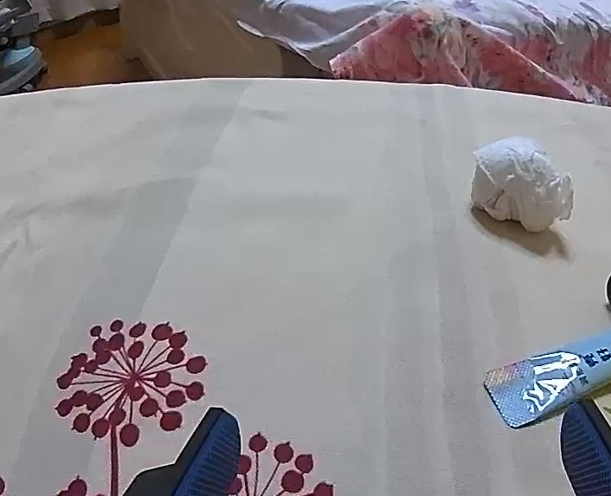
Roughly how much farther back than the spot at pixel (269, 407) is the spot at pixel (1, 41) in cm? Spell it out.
one hundred sixty-six centimetres
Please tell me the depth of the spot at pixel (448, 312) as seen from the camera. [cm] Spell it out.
twenty centimetres
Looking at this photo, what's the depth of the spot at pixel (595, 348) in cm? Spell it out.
seventeen centimetres
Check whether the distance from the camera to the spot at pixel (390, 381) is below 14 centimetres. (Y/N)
N
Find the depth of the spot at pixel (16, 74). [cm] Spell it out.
one hundred eighty-one centimetres
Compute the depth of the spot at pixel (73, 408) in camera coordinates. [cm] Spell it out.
seventeen centimetres
